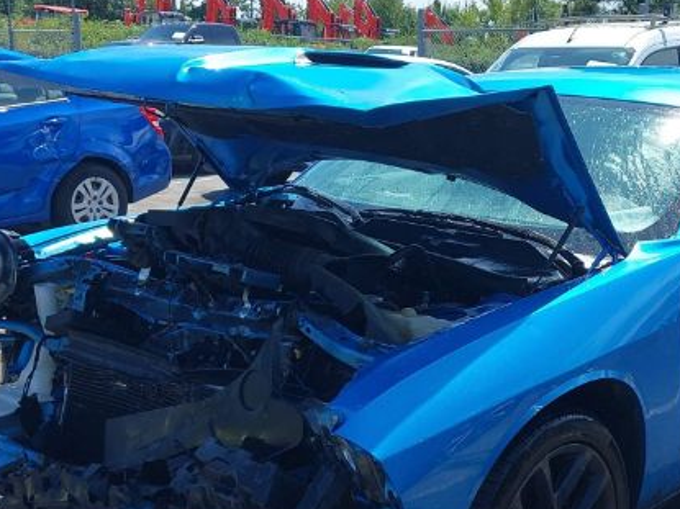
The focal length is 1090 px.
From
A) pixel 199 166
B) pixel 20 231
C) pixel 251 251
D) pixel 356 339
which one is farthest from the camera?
pixel 20 231

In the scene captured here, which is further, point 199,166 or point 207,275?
point 199,166

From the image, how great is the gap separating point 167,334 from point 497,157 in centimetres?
109

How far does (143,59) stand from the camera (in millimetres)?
3351

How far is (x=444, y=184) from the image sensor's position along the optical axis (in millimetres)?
4048

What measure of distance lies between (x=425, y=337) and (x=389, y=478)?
19.7 inches

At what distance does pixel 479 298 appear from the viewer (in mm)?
3231

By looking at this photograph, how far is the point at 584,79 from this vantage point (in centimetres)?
430

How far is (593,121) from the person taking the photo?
397cm

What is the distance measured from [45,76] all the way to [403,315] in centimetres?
150

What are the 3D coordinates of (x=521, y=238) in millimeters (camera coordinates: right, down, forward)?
(587, -54, 3487)

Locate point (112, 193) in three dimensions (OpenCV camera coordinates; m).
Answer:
(-1.93, -0.51, 9.64)

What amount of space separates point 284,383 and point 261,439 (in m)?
0.16

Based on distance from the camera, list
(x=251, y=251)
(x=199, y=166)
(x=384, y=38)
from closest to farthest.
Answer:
1. (x=251, y=251)
2. (x=199, y=166)
3. (x=384, y=38)

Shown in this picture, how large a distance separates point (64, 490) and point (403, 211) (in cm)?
160

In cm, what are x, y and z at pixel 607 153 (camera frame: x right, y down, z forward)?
(95, -36, 383)

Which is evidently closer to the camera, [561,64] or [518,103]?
[518,103]

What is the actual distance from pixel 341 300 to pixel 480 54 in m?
18.1

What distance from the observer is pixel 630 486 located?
10.7 ft

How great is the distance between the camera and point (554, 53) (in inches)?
461

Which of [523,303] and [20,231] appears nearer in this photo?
[523,303]

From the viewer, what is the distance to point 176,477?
9.52 feet

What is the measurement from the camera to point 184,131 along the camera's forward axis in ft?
13.5
